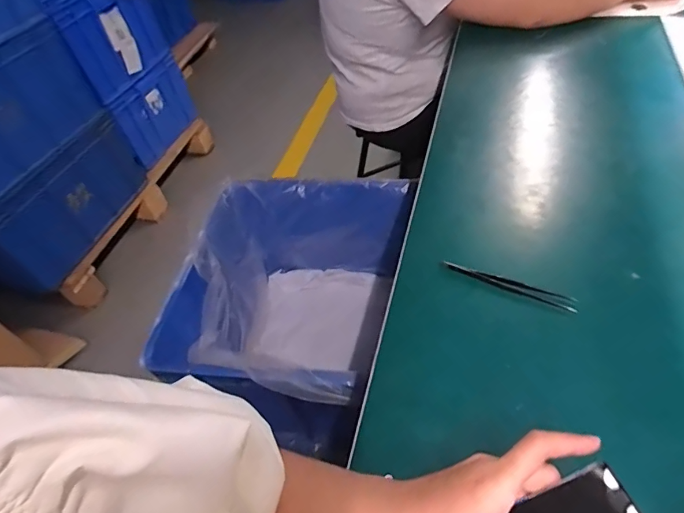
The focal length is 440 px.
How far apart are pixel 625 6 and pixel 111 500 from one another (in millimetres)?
1022

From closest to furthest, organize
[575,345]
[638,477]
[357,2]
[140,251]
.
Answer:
[638,477]
[575,345]
[357,2]
[140,251]

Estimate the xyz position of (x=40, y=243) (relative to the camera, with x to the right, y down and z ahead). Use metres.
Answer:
(-0.852, -0.037, 1.315)

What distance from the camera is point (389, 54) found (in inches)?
36.28

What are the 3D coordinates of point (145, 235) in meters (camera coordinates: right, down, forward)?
(-0.742, -0.078, 1.728)

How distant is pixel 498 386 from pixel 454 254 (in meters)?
0.150

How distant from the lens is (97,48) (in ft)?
4.752

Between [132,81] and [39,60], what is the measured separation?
0.325m

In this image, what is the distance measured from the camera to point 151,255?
173.9 centimetres

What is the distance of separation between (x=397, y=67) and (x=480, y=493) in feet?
2.976

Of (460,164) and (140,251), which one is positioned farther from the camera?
(140,251)

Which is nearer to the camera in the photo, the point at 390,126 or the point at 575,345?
the point at 575,345

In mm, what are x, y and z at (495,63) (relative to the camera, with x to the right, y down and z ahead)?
(256, -319, 703)

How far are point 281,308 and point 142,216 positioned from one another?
997 millimetres

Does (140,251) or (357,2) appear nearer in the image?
(357,2)

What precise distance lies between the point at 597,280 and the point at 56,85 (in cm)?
149.7

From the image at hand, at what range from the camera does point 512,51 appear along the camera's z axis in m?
0.727

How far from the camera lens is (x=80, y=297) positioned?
144.2 cm

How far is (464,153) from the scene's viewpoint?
554mm

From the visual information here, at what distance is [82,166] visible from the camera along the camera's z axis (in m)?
1.381

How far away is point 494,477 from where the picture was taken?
0.779 ft

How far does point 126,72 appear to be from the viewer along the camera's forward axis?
1.551 m

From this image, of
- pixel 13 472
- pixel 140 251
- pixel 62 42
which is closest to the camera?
pixel 13 472
